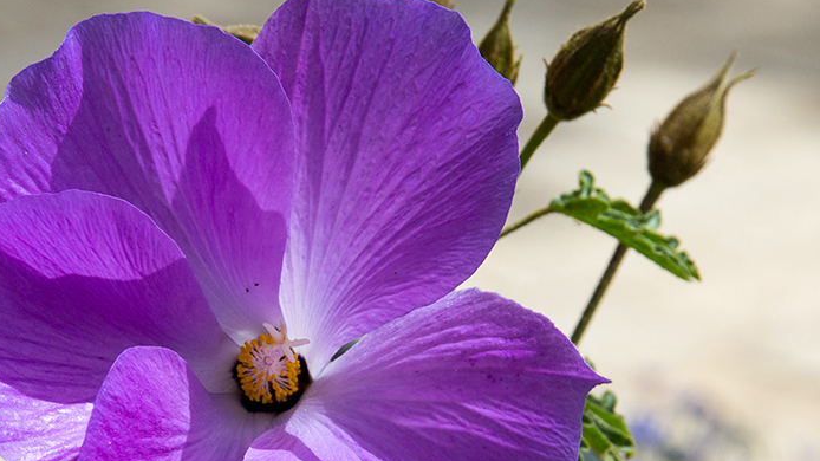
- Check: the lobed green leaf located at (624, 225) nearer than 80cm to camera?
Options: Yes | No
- Yes
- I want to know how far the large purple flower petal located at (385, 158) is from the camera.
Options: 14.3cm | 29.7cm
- 29.7cm
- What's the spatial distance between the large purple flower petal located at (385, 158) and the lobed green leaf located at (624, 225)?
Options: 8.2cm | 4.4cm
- 4.4cm
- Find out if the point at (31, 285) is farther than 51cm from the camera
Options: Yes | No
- No
